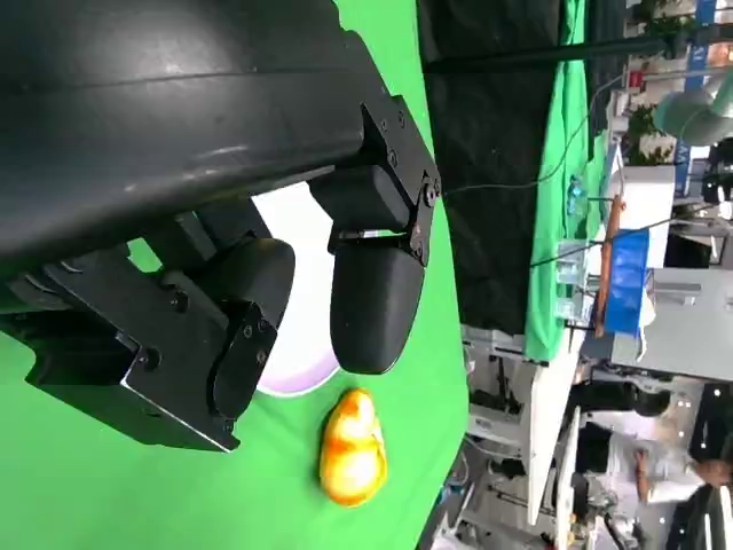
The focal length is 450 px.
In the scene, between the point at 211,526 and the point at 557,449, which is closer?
the point at 211,526

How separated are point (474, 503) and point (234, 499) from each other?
3849 millimetres

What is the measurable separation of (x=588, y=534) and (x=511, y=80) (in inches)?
113.21

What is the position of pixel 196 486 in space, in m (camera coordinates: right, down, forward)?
(-0.120, 0.143, 0.304)

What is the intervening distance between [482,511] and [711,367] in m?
3.138

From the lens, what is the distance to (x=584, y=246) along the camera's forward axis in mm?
922

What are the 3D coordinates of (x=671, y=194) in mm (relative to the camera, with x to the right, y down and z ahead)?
(1274, -353, 1901)

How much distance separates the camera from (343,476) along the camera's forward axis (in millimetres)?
405

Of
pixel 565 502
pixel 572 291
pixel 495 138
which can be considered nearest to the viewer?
pixel 495 138

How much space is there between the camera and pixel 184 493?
29.6 centimetres

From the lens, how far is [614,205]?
1.193 metres

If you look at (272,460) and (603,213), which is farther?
(603,213)

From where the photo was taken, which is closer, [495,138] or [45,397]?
[45,397]

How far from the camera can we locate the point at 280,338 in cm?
35.8

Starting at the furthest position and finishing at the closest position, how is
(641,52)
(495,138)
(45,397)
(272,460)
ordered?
1. (495,138)
2. (641,52)
3. (272,460)
4. (45,397)

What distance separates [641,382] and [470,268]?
106.16 inches

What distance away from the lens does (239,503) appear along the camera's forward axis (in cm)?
34.0

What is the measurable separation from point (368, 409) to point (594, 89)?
935 mm

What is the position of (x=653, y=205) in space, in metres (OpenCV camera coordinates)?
(1.221, -0.310, 1.944)

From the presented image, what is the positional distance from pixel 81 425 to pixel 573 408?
3049 mm

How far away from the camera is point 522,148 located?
85.1 cm

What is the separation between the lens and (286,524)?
0.392 meters

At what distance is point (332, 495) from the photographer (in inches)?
16.20
